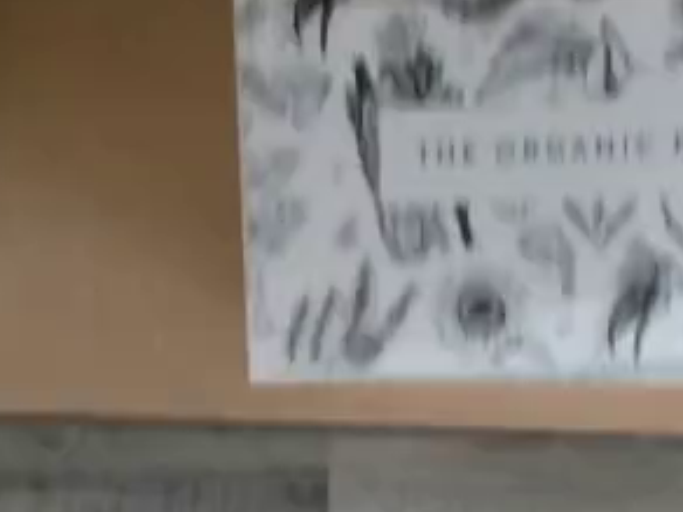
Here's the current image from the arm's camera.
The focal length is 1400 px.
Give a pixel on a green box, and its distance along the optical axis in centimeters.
Green box not found.
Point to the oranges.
No oranges in view.
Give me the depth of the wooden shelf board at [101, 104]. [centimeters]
40.1
